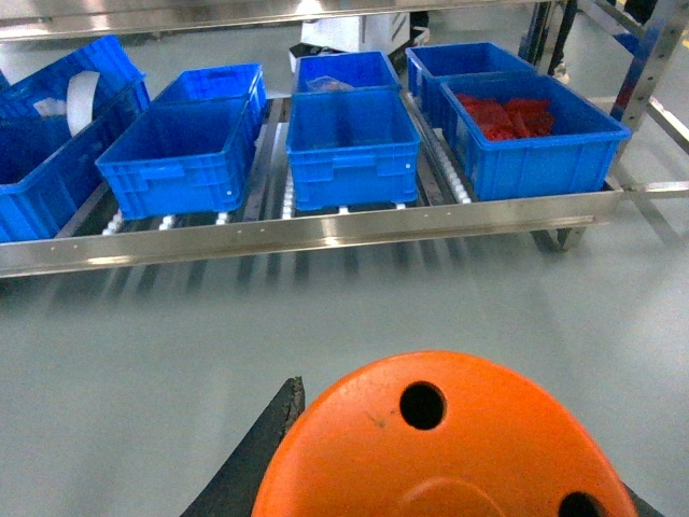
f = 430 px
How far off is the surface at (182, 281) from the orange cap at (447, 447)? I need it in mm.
1509 mm

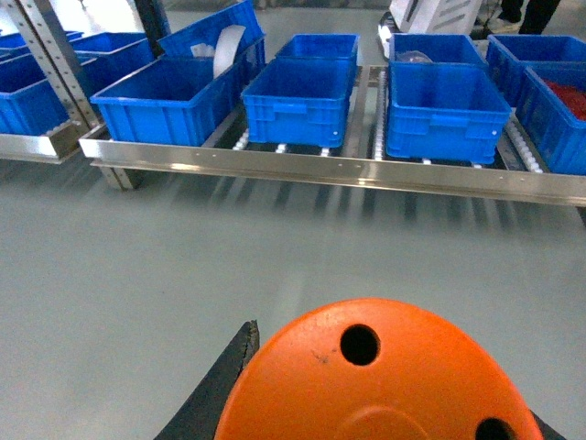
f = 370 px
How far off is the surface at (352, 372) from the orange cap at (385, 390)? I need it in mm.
7 mm

